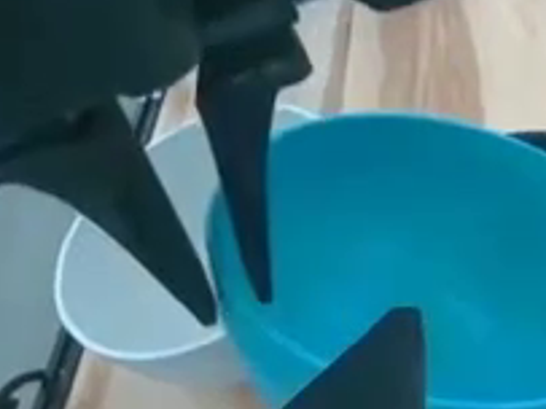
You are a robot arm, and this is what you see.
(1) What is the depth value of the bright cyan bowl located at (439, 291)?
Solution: 0.305 m
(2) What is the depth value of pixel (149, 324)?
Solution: 0.433 m
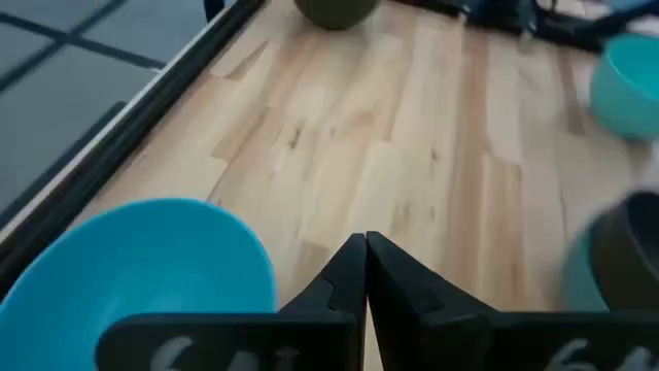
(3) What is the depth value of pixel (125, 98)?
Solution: 1.519 m
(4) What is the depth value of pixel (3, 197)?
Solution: 1.192 m
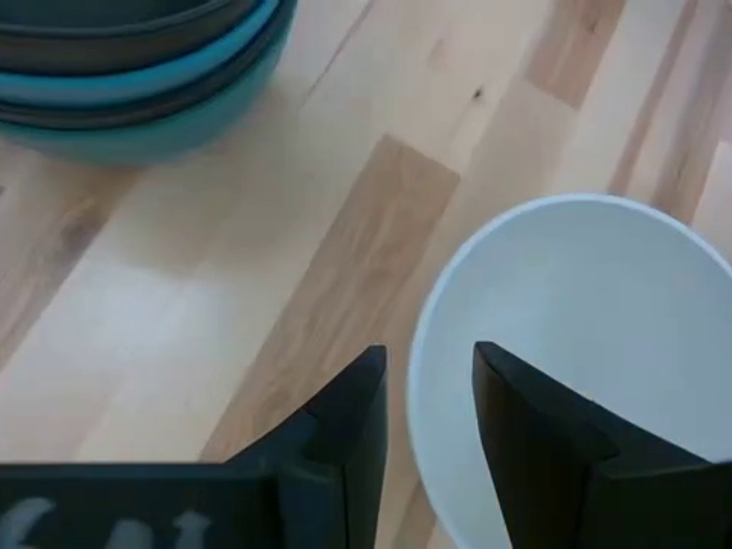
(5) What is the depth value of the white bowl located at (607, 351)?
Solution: 0.228 m
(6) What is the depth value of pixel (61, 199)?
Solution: 0.220 m
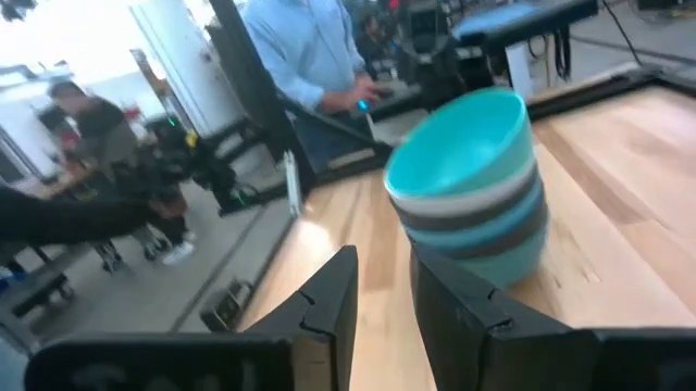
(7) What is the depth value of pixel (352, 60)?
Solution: 1.353 m
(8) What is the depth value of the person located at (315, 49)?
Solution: 1.256 m
